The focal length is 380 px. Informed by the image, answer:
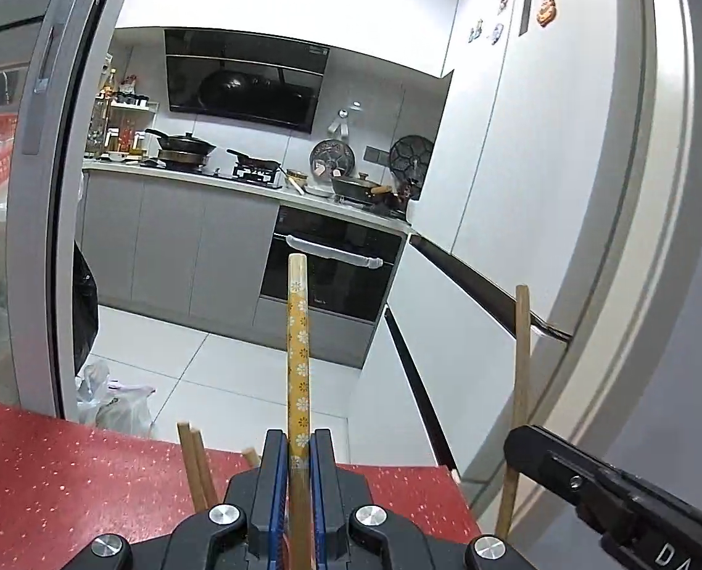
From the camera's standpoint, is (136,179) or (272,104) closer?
(136,179)

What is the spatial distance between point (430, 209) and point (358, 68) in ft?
4.100

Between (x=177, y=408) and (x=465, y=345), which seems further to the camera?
(x=177, y=408)

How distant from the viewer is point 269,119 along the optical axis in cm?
199.9

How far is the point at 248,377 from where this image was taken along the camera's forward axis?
159.5 centimetres

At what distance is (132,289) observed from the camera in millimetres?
1755

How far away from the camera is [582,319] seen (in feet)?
1.552

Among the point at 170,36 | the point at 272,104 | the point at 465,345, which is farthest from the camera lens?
the point at 272,104

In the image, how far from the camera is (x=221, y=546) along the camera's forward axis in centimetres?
6.3

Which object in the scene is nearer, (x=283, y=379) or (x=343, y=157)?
(x=283, y=379)

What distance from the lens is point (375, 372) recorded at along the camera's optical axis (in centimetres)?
125.2

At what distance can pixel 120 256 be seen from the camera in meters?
1.700

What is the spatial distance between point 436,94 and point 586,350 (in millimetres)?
2018

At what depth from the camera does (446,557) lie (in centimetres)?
6.4

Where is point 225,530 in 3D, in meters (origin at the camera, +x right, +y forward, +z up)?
(-0.026, 0.065, -0.051)

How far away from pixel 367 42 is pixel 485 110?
110.9 cm

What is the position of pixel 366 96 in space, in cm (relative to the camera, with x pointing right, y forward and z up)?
(12.2, 204.6, 111.2)

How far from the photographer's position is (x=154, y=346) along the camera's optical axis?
5.157ft

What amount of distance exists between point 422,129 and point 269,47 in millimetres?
992

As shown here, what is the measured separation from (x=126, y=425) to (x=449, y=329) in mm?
876

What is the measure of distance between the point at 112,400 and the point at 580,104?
1.195 meters

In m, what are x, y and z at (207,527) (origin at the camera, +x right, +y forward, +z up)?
(-0.030, 0.065, -0.051)

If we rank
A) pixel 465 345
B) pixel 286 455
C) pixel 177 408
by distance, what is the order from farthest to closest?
pixel 177 408 → pixel 465 345 → pixel 286 455
